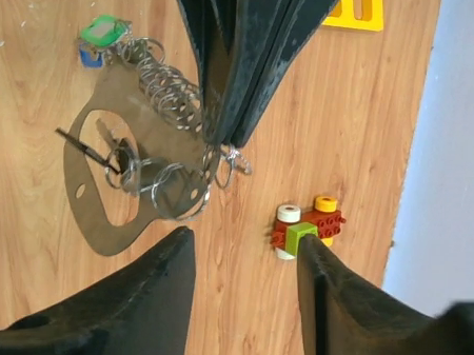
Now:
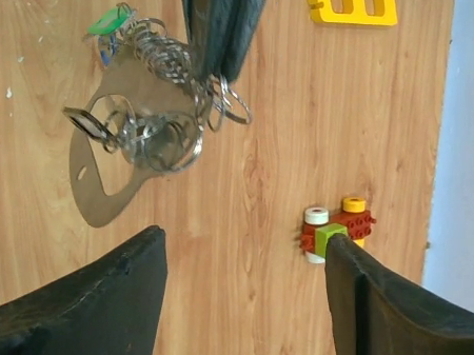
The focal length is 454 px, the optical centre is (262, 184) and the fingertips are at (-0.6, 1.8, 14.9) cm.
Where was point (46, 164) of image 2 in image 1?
[23, 152]
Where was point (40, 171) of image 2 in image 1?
[16, 158]
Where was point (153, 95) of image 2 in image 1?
[156, 129]
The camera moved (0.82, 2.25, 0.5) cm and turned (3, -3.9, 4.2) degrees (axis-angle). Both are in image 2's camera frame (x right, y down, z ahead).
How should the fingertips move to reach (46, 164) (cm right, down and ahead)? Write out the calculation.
Same point in image 1: (23, 152)
Lens distortion: small
With the camera's turn undone = (23, 152) rotated by (-3, 3.9, -4.2) degrees = (61, 192)
Shift in y = 192 - 164 = 28 px
Pixels from centre = 192 - 184 = 8 px
Depth = (focal length * move down - pixels from centre * move ahead) / shift = (454 * 2.25 - 8 * 0.5) / 28 = (1021.5 - 4) / 28 = 1017.5 / 28 = 36.3 cm
Right of the camera ≈ -17.5 cm
Down from the camera ≈ -1.6 cm
From the fingertips = (right, down, depth) - fingertips = (-17.5, -1.6, 36.3) - (-0.6, 1.8, 14.9) = (-16.9, -3.4, 21.4) cm
Between the fingers? no
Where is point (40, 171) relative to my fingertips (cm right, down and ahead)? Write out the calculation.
Same point in image 1: (16, 158)
Lens distortion: small
With the camera's turn undone = (16, 158) rotated by (-3, 3.9, -4.2) degrees = (54, 199)
Shift in y = 199 - 171 = 28 px
Pixels from centre = 199 - 184 = 15 px
Depth = (focal length * move down - pixels from centre * move ahead) / shift = (454 * 2.25 - 15 * 0.5) / 28 = (1021.5 - 7.5) / 28 = 1014 / 28 = 36.2 cm
Right of the camera ≈ -17.8 cm
Down from the camera ≈ -1.1 cm
From the fingertips = (right, down, depth) - fingertips = (-17.8, -1.1, 36.2) - (-0.6, 1.8, 14.9) = (-17.2, -2.9, 21.3) cm
Between the fingers? no
